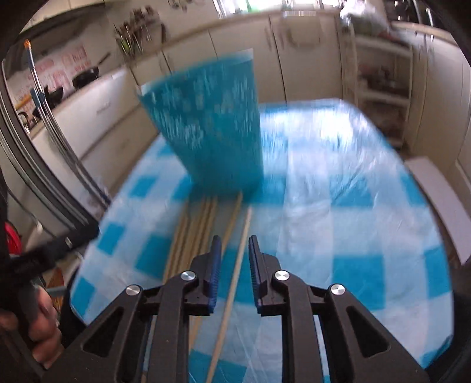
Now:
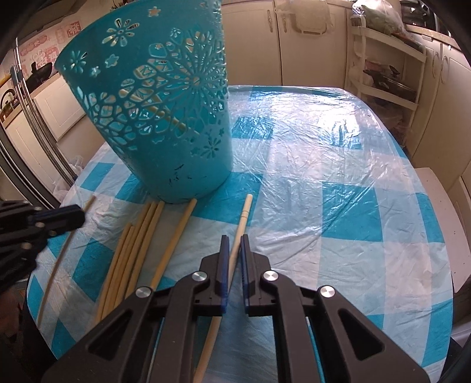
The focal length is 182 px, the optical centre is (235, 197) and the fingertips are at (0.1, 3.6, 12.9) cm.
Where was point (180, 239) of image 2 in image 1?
[234, 224]
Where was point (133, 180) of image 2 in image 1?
[187, 183]
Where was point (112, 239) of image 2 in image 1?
[171, 231]
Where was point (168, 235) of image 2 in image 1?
[225, 221]
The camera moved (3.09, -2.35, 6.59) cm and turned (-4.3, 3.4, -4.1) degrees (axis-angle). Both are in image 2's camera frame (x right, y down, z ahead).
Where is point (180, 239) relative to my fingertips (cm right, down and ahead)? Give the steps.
Match in image 1: (234, 224)
Lens distortion: too large to triangulate
Depth by eye ≈ 13.9 cm
Right of the camera ≈ -4.5 cm
Down from the camera ≈ 3.4 cm
Offset = (right, down, depth) - fingertips = (-4.5, 3.4, 13.9) - (0.1, 3.6, 12.9) = (-4.6, -0.2, 1.0) cm
Between the fingers? maybe
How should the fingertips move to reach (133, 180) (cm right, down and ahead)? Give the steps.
Match in image 1: (187, 183)
Lens distortion: too large to triangulate
Depth by eye ≈ 19.7 cm
Right of the camera ≈ -12.6 cm
Down from the camera ≈ -2.1 cm
Offset = (right, down, depth) - fingertips = (-12.6, -2.1, 19.7) - (0.1, 3.6, 12.9) = (-12.7, -5.7, 6.8) cm
Between the fingers? no
